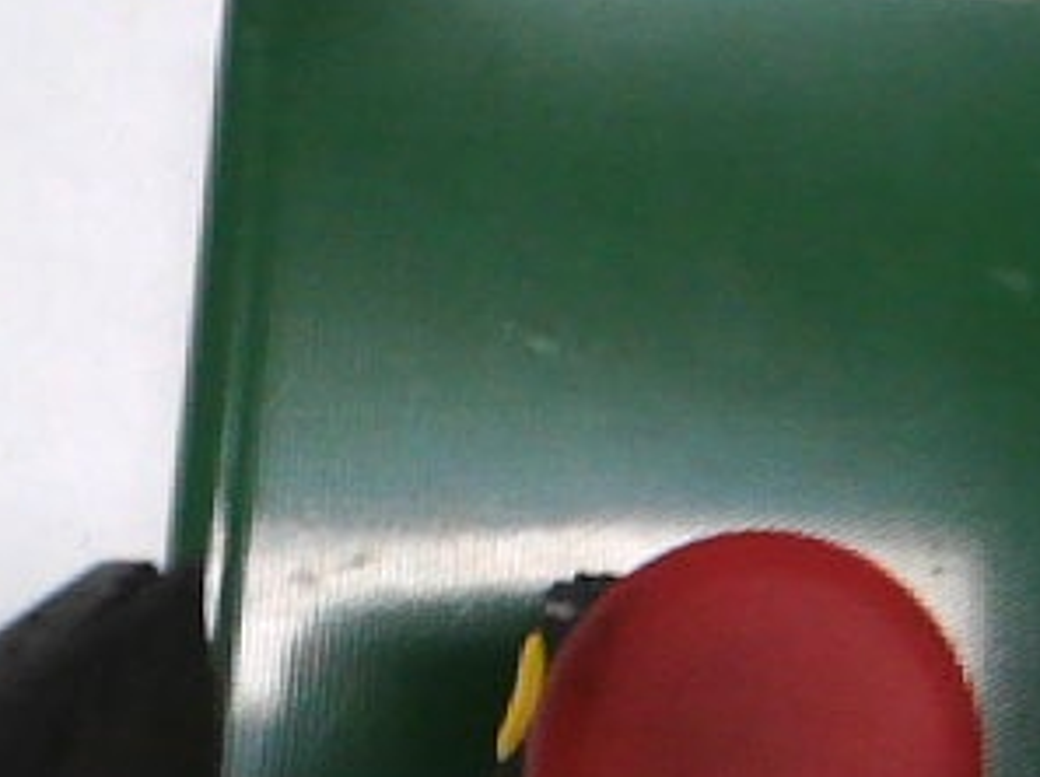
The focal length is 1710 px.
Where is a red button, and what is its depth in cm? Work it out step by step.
Location: (758, 729)
Opposite edges: (527, 773), (982, 773)
Span in the image = 982 − 527 = 455 px
Physical span ≈ 3.7 cm
Depth = focal length × physical span / span in the image = 1710 × 3.7 / 455 = 13.9 cm
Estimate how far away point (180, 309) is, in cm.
27.7
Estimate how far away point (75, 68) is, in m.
0.284
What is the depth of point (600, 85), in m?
0.225
